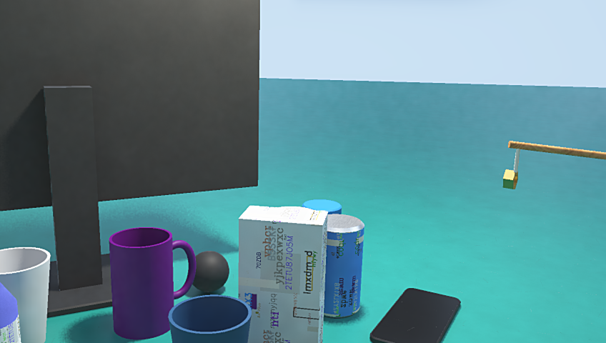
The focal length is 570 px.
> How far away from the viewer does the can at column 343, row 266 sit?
705 millimetres
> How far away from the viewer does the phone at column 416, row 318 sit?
715 millimetres
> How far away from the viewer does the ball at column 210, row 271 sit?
762 millimetres
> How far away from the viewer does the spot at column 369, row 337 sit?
675 millimetres
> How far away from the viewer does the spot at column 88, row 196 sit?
747 millimetres
